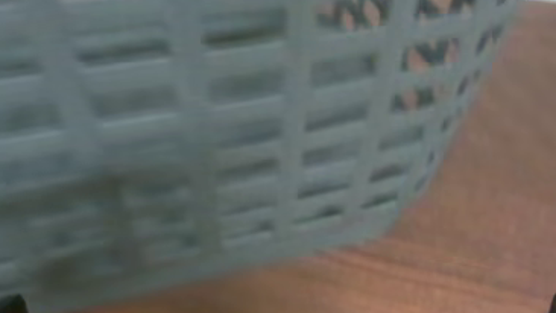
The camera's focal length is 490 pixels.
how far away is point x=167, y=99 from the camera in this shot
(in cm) 16.8 centimetres
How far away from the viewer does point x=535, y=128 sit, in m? 0.381 metres
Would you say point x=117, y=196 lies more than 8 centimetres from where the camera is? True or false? True
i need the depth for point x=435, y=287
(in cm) 27.8 centimetres
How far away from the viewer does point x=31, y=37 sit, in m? 0.131 metres
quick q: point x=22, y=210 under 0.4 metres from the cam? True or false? True
